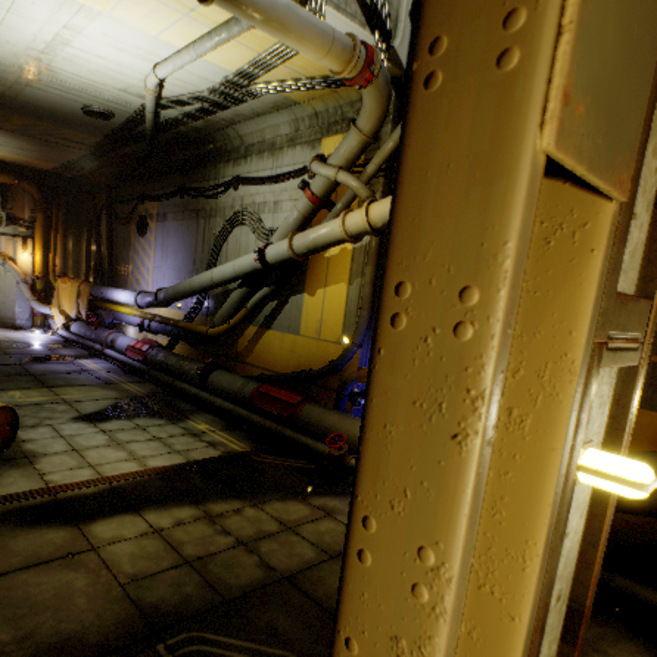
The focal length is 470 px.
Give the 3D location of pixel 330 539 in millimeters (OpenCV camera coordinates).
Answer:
(4, 2673, 5815)

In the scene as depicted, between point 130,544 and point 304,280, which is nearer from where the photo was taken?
point 130,544

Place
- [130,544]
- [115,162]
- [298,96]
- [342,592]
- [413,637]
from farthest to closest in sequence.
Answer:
[115,162] → [298,96] → [130,544] → [342,592] → [413,637]

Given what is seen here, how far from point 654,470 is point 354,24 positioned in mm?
7926

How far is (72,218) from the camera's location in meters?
20.9

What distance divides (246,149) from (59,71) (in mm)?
4715

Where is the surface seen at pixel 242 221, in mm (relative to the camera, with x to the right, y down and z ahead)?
(-2415, -2869, 12848)

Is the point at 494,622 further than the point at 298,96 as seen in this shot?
No

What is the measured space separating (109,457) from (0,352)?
10027mm

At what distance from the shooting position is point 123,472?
6.80 meters

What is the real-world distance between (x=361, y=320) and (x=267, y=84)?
5150 mm

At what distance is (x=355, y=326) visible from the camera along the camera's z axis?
33.3ft

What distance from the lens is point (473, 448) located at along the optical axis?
837 millimetres

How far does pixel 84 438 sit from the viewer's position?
7.94 metres

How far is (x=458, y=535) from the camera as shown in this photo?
0.85m

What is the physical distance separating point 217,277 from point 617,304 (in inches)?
431

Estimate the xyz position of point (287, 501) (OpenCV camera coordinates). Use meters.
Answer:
(-0.62, 2.54, 6.69)

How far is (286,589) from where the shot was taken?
467 centimetres

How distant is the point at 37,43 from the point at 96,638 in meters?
10.2

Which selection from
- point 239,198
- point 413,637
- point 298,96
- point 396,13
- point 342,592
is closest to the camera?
point 413,637

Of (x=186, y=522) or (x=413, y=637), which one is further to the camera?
(x=186, y=522)

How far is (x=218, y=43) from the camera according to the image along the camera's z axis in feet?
25.8

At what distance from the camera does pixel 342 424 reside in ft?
28.7
